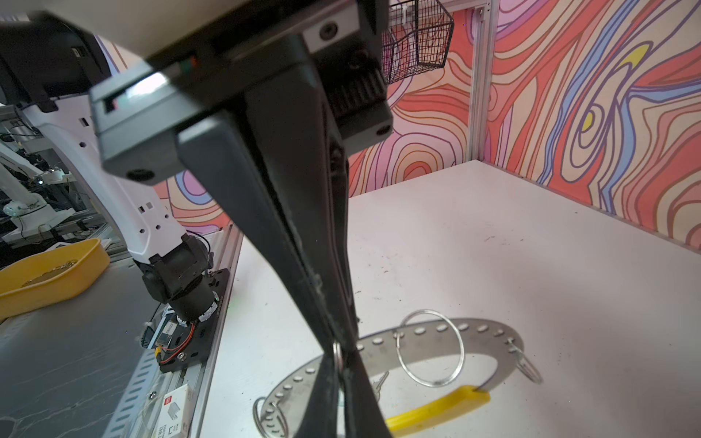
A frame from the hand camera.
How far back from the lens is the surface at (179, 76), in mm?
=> Roughly 72 millimetres
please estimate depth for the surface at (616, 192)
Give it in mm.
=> Roughly 453 millimetres
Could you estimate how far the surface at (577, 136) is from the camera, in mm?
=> Roughly 496 millimetres
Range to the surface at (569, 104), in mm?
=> Roughly 498 millimetres
